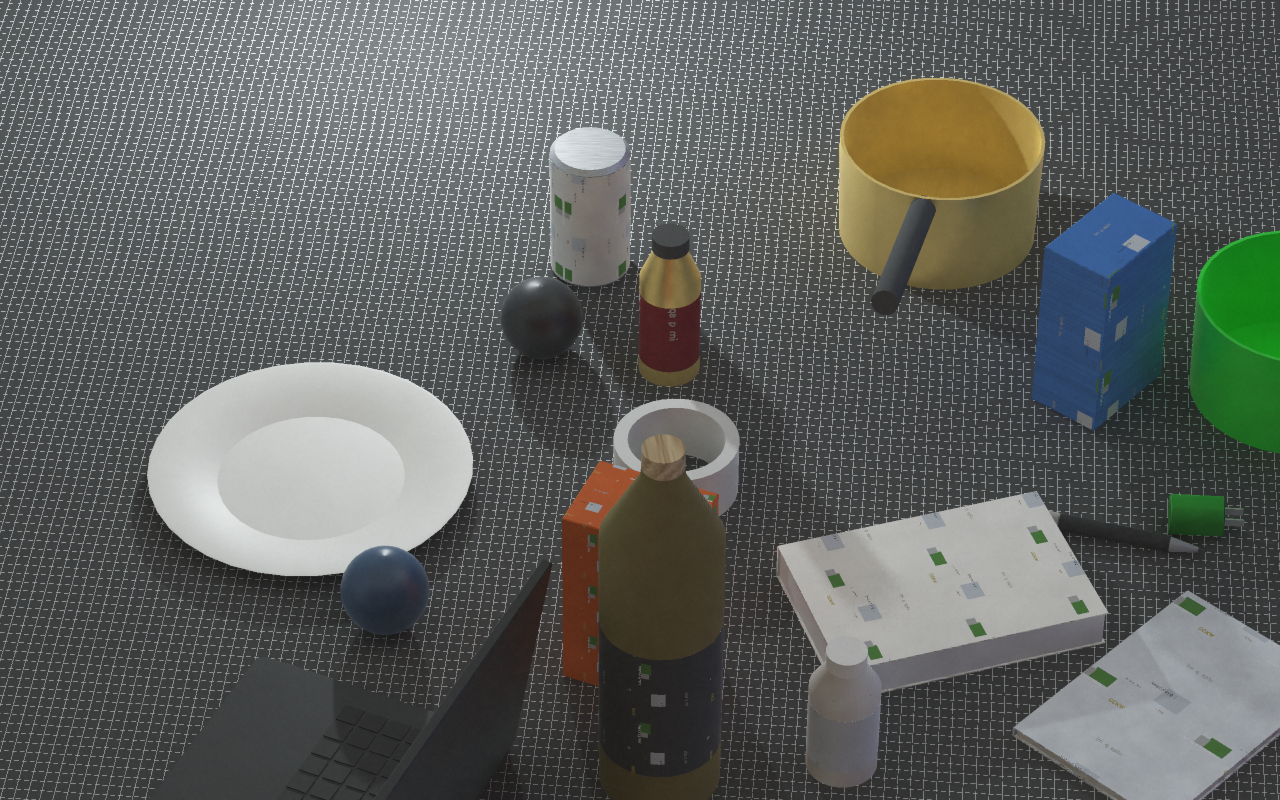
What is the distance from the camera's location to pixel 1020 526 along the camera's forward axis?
10.530 ft

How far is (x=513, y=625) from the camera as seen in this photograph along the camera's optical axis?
2.897 meters

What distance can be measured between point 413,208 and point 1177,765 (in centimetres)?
88.5

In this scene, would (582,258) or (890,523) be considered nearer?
(890,523)

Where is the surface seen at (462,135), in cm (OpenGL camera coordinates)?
(-15.4, 22.9, -363.9)

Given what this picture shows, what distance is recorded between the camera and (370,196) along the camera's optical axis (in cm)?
357.2

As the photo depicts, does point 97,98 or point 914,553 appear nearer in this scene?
point 914,553

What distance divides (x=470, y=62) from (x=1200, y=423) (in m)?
0.771

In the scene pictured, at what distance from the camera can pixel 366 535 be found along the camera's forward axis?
3232mm

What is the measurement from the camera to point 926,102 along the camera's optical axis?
140.08 inches

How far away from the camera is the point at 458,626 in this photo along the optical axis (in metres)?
3.167

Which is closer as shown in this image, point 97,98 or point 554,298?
point 554,298

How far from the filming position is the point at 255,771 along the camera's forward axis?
303.2 cm

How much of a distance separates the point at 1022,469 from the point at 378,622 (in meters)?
0.540

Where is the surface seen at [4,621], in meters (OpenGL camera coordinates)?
(-0.479, -0.167, -3.168)

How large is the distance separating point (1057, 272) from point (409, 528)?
542 mm

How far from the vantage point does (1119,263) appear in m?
3.257
